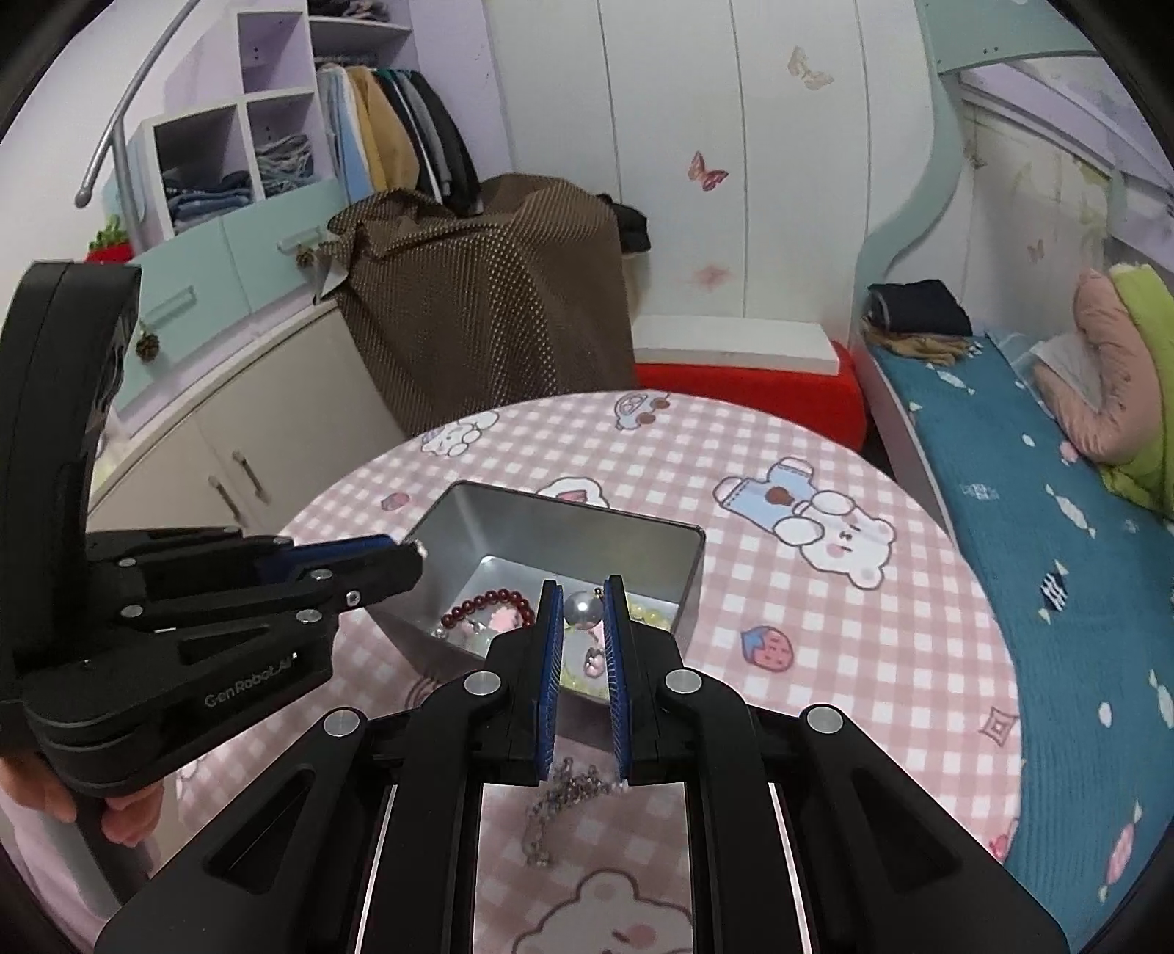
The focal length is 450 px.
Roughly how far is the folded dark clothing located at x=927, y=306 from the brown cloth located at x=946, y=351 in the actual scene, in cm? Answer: 13.9
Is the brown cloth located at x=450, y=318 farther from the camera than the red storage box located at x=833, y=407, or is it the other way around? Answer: red storage box
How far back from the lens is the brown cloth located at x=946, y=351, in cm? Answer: 93.8
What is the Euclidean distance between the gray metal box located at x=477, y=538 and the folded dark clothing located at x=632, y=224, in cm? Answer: 121.0
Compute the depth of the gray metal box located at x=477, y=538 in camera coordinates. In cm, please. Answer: 28.3
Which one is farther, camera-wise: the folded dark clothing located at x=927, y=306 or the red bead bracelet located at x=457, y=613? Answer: folded dark clothing
